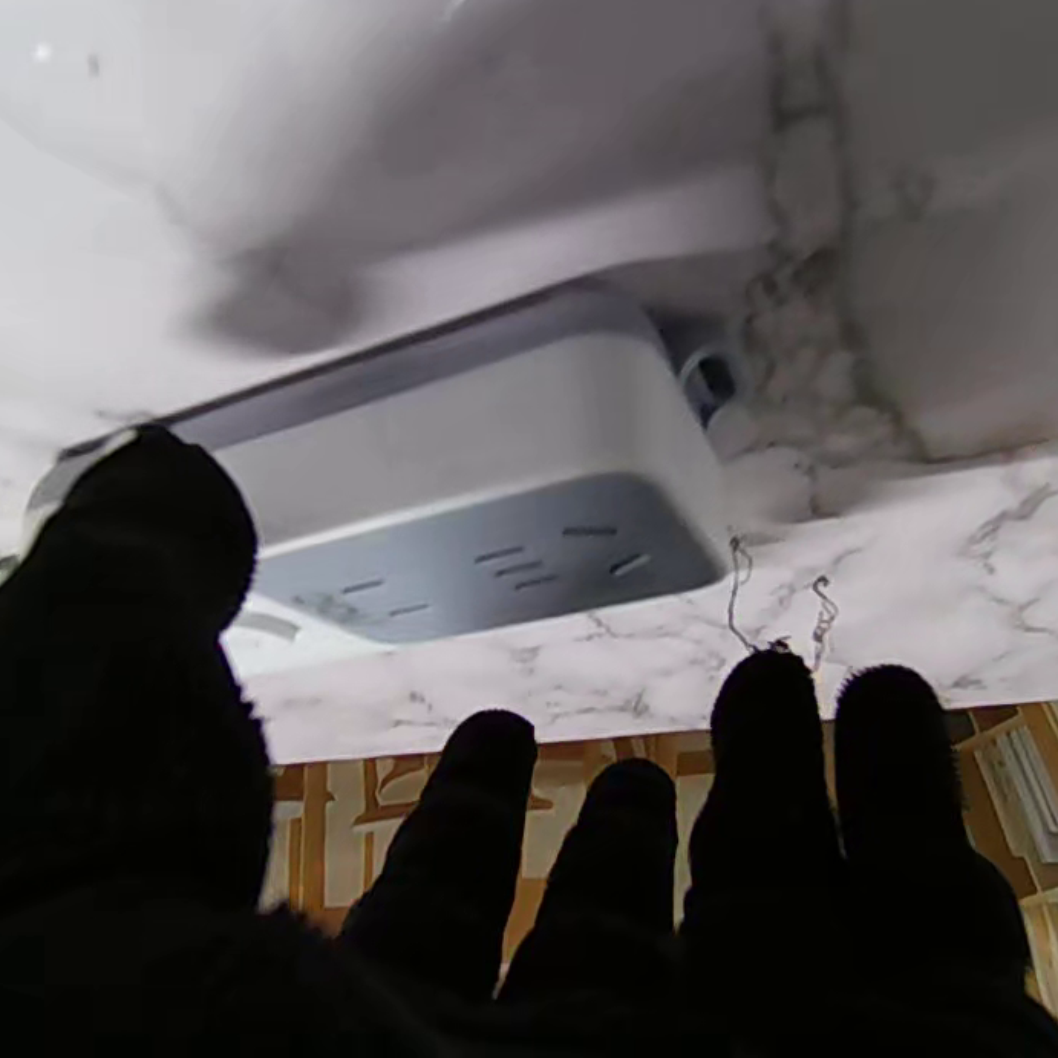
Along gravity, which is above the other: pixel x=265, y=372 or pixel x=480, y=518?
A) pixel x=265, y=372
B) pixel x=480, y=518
B
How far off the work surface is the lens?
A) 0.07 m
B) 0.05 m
A
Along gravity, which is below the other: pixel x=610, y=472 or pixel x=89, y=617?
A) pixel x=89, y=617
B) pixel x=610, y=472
B
